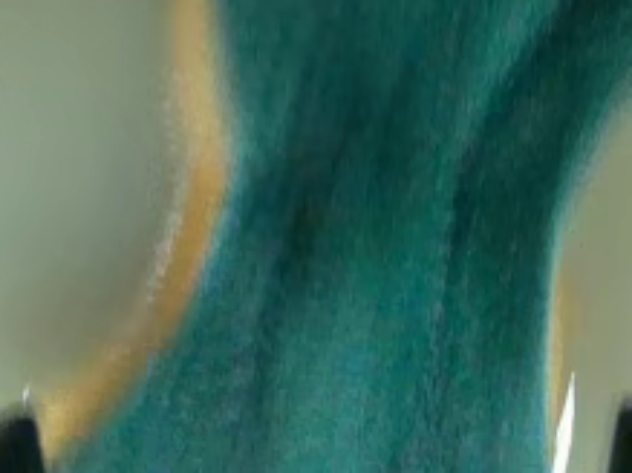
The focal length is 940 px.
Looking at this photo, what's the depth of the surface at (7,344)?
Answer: Roughly 0.159 meters.
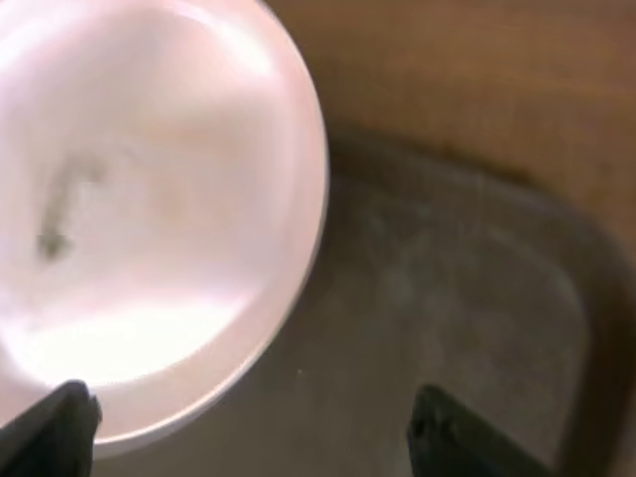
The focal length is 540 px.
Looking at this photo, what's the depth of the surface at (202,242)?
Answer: Roughly 0.212 meters.
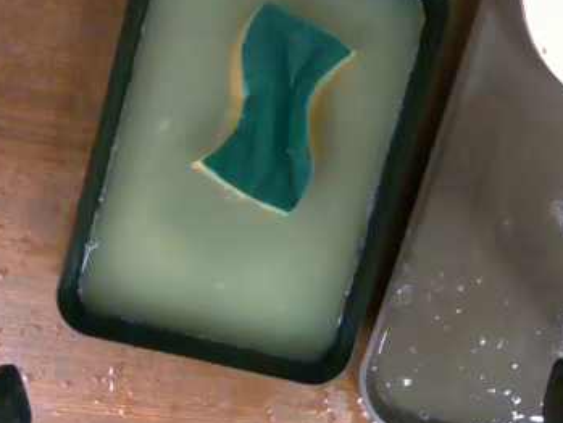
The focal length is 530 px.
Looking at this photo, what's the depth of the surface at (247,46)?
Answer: Roughly 0.332 meters.
